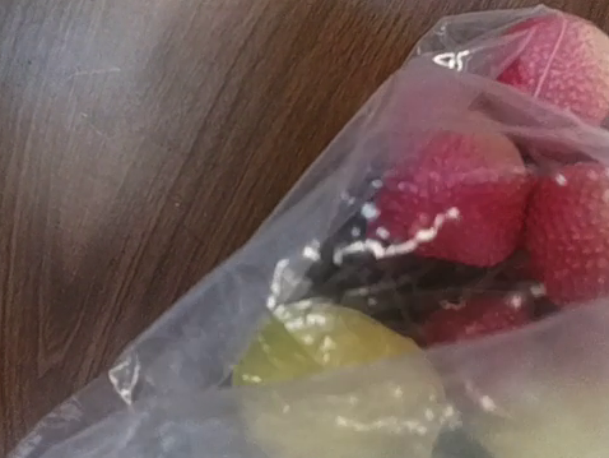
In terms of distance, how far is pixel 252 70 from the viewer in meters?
0.147

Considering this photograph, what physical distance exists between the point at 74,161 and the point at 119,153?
0.069ft

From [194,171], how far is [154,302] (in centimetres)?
6.2

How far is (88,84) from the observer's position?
0.147 meters

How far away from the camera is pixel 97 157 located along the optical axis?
0.157 m

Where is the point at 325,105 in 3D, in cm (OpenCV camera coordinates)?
(0.8, -4.5, 15.2)

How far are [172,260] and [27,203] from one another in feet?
0.235

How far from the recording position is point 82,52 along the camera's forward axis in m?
0.142

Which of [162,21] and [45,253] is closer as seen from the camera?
[162,21]

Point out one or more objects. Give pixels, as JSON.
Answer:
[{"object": "yellow-green fruit", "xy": [331, 356]}]

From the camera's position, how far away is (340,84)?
15.0cm

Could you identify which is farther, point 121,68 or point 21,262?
point 21,262

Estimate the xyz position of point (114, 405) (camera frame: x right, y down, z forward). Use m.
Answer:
(-0.097, 0.090, 0.194)

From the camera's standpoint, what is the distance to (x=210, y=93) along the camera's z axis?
0.150 metres

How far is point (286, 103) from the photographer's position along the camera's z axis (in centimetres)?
15.2

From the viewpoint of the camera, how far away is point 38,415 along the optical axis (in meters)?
0.206

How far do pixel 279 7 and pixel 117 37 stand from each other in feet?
0.203
